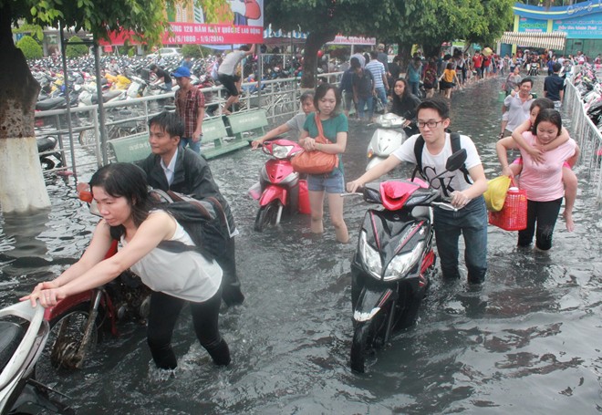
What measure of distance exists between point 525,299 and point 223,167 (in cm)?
645

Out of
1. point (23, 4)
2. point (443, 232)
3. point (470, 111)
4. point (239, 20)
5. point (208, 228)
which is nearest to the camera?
point (208, 228)

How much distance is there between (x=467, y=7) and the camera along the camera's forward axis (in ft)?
77.4

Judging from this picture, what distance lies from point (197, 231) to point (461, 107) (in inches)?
748

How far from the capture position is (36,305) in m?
2.58

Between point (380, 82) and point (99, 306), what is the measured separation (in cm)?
1327

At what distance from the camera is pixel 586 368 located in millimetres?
3812

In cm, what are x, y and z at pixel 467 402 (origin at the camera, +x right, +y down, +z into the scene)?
(101, 118, 345)

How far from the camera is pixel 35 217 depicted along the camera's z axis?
706 cm

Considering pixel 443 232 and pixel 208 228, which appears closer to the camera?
pixel 208 228

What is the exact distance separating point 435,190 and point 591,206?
4.66m

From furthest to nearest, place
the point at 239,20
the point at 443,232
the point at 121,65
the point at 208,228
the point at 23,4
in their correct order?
the point at 121,65 > the point at 239,20 > the point at 23,4 > the point at 443,232 > the point at 208,228

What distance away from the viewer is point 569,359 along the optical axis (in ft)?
12.9

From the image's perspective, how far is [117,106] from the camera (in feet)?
33.9

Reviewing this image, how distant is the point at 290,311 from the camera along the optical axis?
15.3 feet

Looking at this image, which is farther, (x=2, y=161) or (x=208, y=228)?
(x=2, y=161)

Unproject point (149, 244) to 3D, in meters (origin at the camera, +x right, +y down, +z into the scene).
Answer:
(-0.73, 0.18, 2.74)

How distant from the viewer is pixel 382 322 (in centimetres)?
381

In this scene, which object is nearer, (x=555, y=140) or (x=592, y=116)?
(x=555, y=140)

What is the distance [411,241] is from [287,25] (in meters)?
11.5

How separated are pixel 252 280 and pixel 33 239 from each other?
273cm

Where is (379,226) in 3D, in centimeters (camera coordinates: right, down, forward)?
(52, 13, 374)

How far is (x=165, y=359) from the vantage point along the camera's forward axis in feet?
11.6
